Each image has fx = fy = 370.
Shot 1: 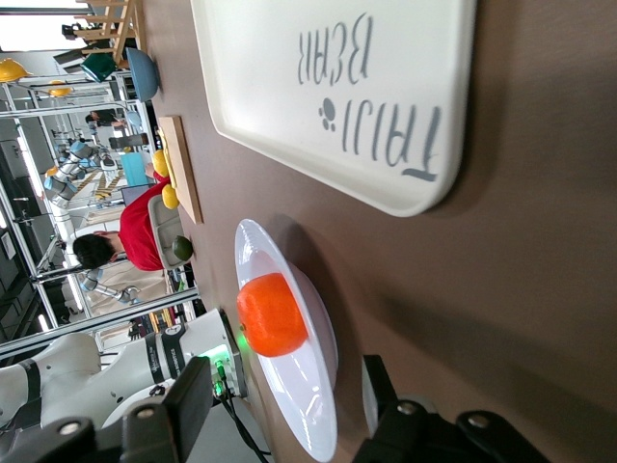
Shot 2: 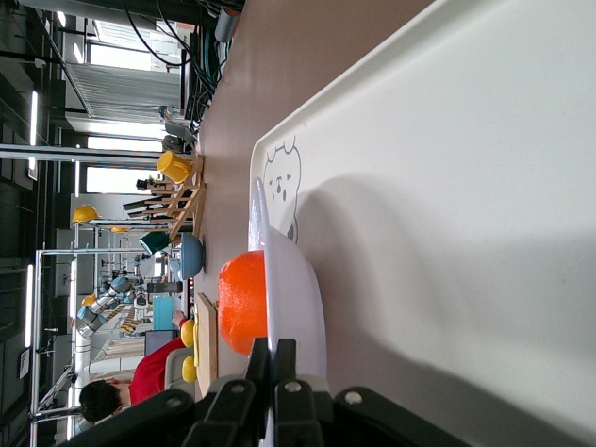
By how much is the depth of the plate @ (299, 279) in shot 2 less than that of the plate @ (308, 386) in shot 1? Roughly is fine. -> 16 cm
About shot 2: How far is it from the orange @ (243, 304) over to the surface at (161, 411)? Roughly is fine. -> about 11 cm
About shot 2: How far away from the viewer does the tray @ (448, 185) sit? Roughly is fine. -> about 14 cm
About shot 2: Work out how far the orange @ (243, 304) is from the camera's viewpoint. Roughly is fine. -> about 22 cm
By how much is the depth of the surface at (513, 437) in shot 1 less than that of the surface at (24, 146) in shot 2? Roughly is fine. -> 109 cm
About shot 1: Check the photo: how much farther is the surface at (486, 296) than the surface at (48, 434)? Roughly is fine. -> about 5 cm
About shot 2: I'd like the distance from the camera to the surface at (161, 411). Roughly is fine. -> about 10 cm
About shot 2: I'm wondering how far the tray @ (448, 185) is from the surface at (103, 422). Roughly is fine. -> about 14 cm
